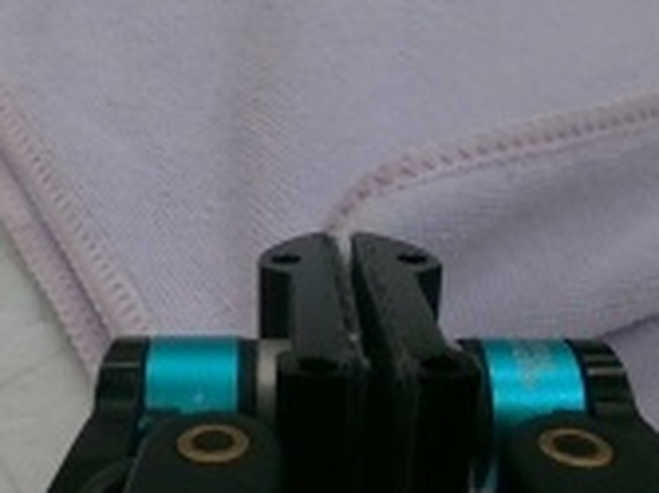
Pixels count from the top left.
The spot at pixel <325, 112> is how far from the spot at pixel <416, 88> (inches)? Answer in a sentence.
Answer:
The real-world distance between the spot at pixel <416, 88> and the spot at pixel <325, 112> is approximately 0.9 inches.
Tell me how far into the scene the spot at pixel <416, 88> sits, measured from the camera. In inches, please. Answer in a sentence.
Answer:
The spot at pixel <416, 88> sits 7.6 inches from the camera.
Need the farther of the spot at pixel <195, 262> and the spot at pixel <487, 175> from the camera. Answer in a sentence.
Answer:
Measured from the camera, the farther of the spot at pixel <195, 262> and the spot at pixel <487, 175> is the spot at pixel <195, 262>.
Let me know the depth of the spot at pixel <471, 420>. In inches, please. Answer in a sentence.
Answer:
From the viewpoint of this photo, the spot at pixel <471, 420> is 3.1 inches away.
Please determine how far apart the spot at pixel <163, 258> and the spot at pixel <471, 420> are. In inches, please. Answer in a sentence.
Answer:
Between the spot at pixel <163, 258> and the spot at pixel <471, 420>, the distance is 3.4 inches.
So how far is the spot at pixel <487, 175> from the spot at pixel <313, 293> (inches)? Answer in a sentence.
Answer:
The spot at pixel <487, 175> and the spot at pixel <313, 293> are 1.7 inches apart.
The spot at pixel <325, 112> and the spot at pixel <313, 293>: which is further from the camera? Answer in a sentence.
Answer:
Of the spot at pixel <325, 112> and the spot at pixel <313, 293>, the more remote from the camera is the spot at pixel <325, 112>.
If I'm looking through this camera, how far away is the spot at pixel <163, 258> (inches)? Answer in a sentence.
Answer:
The spot at pixel <163, 258> is at a depth of 6.0 inches.
